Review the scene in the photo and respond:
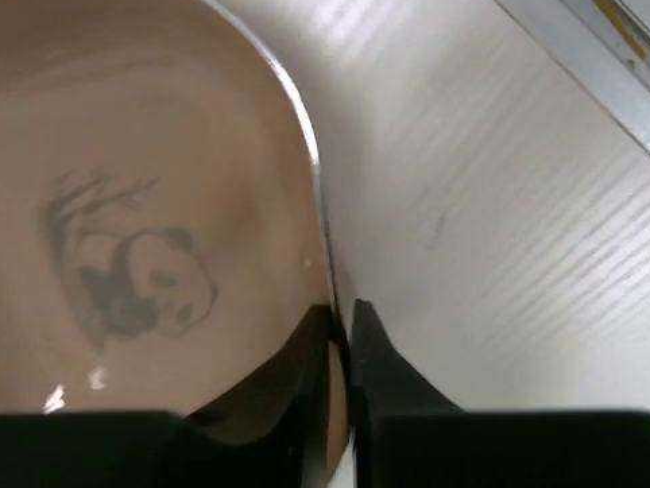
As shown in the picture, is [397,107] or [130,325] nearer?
[397,107]

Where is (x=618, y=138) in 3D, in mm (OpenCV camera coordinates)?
(77, -28, 134)

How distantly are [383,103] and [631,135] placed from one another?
0.07m

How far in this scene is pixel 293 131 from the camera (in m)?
0.14

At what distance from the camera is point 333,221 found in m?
0.15

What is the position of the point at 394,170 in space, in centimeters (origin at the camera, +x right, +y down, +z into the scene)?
(1.9, -2.0, 14.6)

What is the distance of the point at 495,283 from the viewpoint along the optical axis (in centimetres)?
15.2

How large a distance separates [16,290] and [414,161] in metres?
0.13

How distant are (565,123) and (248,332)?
10.8cm

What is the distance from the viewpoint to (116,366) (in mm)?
174

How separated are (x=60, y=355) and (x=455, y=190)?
0.441 ft

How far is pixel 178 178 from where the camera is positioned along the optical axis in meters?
0.15

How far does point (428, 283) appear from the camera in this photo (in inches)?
6.12

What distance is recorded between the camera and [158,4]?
5.38 inches

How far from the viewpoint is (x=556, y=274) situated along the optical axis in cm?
14.9

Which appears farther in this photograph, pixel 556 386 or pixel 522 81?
pixel 556 386

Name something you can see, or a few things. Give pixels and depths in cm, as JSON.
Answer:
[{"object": "metal rail", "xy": [633, 86], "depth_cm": 13.0}]
